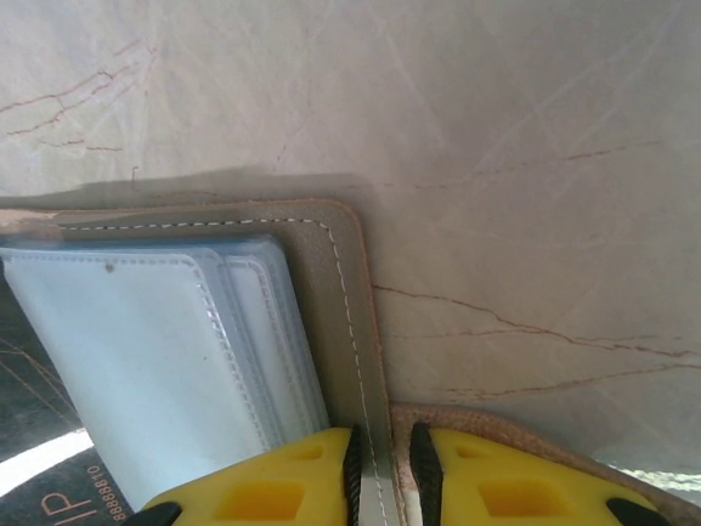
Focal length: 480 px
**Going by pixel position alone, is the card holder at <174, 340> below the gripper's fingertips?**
no

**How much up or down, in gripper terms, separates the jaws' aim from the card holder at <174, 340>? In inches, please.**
1.0 in up

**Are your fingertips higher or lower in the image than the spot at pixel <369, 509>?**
higher

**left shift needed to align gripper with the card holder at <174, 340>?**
yes

